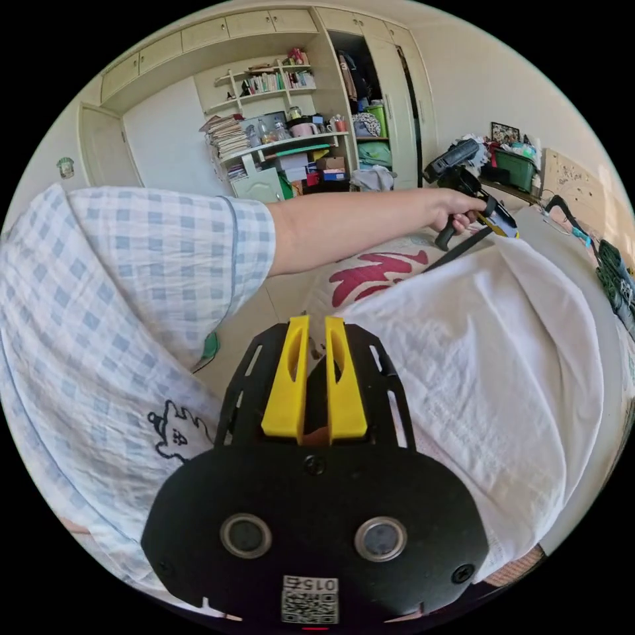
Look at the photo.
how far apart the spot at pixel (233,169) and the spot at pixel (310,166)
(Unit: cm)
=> About 88.7 cm apart.
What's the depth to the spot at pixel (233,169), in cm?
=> Estimated at 134.8 cm.
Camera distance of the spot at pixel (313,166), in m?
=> The depth is 1.729 m.
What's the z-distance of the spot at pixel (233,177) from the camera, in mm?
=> Roughly 1364 mm.
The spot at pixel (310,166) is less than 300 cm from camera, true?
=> yes
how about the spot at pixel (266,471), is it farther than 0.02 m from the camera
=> yes
